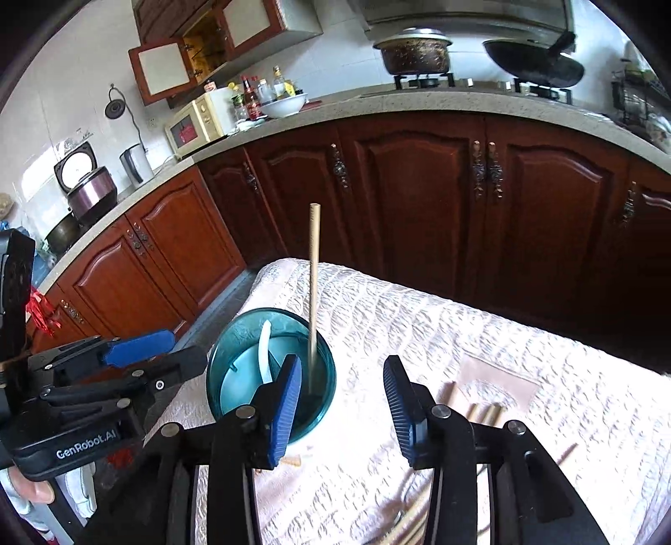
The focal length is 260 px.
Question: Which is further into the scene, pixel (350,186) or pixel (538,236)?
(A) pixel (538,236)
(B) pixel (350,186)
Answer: (B) pixel (350,186)

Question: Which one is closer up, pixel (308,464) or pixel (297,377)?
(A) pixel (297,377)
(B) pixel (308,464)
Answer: (A) pixel (297,377)

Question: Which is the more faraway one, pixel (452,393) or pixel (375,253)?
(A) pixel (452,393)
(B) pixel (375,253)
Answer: (B) pixel (375,253)

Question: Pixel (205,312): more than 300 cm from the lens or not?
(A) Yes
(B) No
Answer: (B) No

